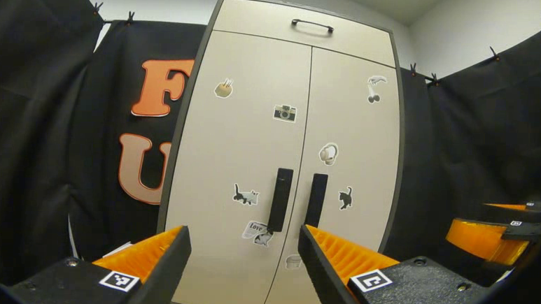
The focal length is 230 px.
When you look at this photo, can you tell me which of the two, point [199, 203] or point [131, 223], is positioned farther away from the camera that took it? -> point [131, 223]
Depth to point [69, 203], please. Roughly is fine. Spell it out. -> sixty-seven centimetres
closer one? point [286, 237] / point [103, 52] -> point [286, 237]
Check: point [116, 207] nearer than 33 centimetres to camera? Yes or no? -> no
